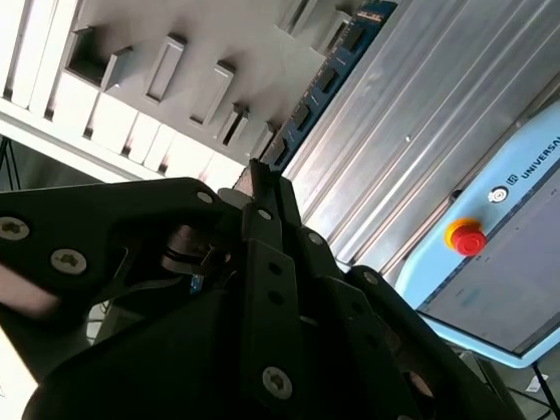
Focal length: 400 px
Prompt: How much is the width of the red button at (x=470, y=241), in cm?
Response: 3 centimeters

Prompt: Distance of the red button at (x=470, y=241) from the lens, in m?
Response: 0.38 meters

